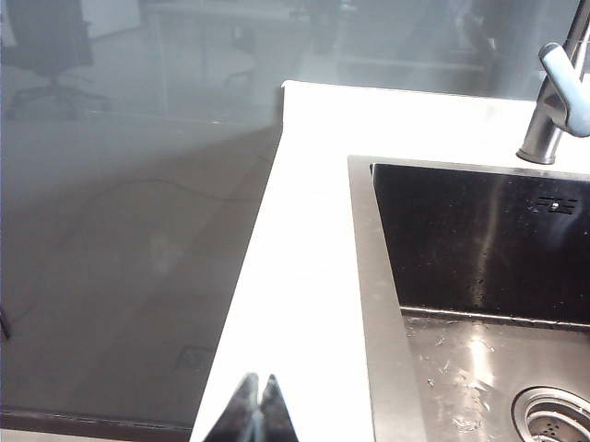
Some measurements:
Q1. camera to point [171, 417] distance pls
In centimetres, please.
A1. 93.1 centimetres

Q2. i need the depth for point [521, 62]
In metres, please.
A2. 0.567 metres

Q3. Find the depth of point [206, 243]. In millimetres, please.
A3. 715 millimetres

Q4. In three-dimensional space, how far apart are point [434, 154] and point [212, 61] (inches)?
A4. 12.8 inches

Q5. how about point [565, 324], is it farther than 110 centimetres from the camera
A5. No

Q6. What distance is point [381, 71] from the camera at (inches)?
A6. 23.0 inches

